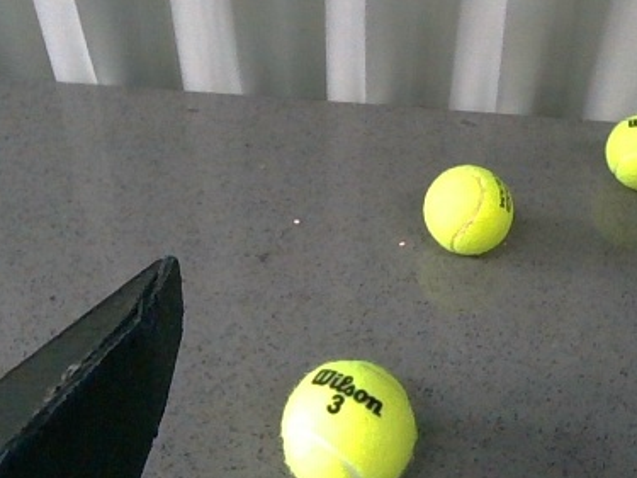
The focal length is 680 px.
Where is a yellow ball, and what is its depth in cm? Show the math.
Pixel: (349, 419)
Edges: (284, 441), (413, 420)
Apparent size = sqrt((413 - 284)^2 + (441 - 420)^2) = 131 px
Physical size: about 6.4 cm
Distance = focal length * physical size / apparent size = 680 * 6.4 / 131 = 33.2 cm
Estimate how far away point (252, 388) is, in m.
0.401
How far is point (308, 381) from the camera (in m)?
0.341
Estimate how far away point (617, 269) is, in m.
0.511
